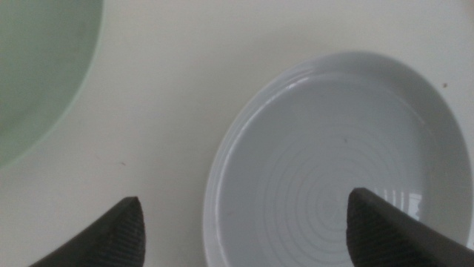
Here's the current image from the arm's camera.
the pale grey bowl at (341, 164) side relative to gripper (left/right) = right
forward end effector travel left to the pale grey bowl at (341, 164) = 9.4 cm
